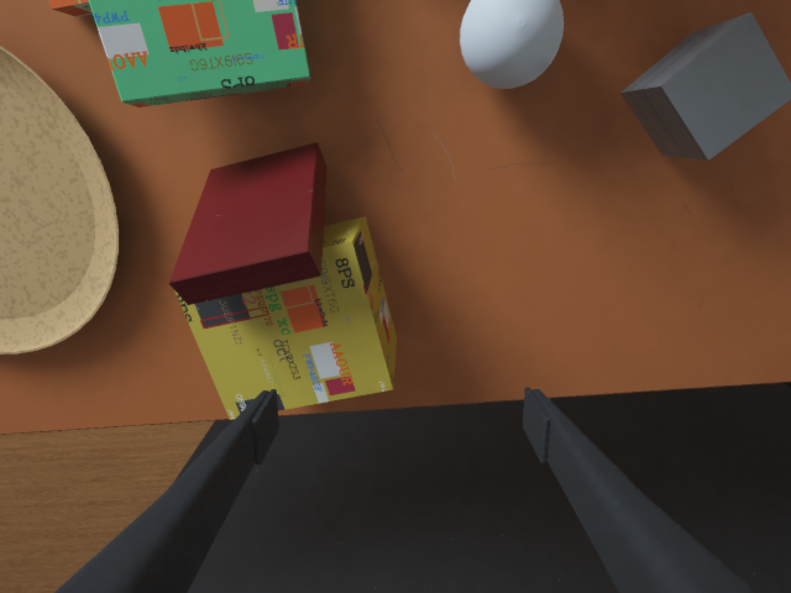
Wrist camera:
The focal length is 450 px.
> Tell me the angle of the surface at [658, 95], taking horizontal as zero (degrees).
Roughly 90°
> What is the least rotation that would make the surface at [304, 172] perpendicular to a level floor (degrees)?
Roughly 27°
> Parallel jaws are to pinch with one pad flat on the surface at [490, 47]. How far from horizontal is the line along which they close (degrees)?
Roughly 51°
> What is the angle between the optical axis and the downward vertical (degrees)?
Roughly 21°
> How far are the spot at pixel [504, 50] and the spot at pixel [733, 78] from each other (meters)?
Roughly 0.093 metres
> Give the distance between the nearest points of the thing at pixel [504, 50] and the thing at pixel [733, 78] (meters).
Roughly 0.042 metres
